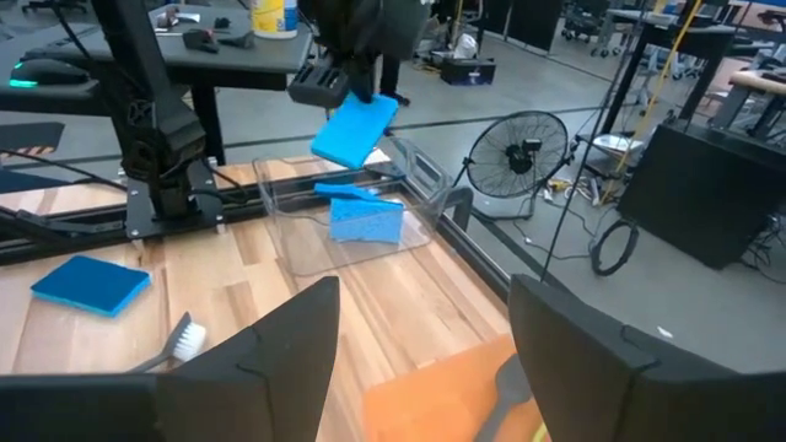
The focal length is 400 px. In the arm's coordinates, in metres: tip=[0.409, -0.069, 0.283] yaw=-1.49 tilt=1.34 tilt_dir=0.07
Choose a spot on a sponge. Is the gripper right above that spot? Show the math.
Sponge: at (353, 129)
Going straight down, the gripper lands: below the image
Offset right in the image ~ -0.048 m
Offset up in the image ~ 0.360 m
Image right, in the arm's axes = (cos(yaw), sin(yaw)) = (cos(-1.49), sin(-1.49)) = (0.081, -0.997)
Image up, in the arm's axes = (-sin(yaw), cos(yaw)) = (0.997, 0.081)
Move = offset right * image right + offset up * image up = -0.048 * (0.081, -0.997) + 0.360 * (0.997, 0.081) = (0.355, 0.077) m
Target = tip + move = (0.409, -0.069) + (0.355, 0.077) = (0.764, 0.008) m
Length of the move = sqrt(0.355**2 + 0.077**2) = 0.363 m
Lined up (within 0.02 m)? 0.363 >= 0.02, so no
